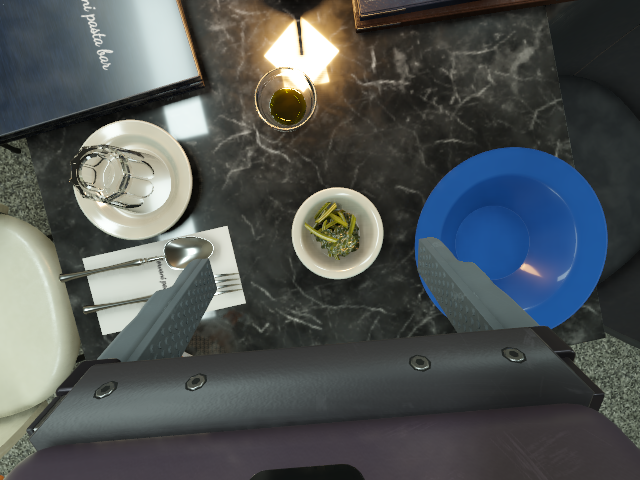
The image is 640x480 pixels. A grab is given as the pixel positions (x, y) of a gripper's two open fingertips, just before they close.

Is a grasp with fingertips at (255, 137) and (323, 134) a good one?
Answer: No

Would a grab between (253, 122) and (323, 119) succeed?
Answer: Yes

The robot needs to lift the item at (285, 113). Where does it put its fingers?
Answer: [[255, 118], [321, 100]]

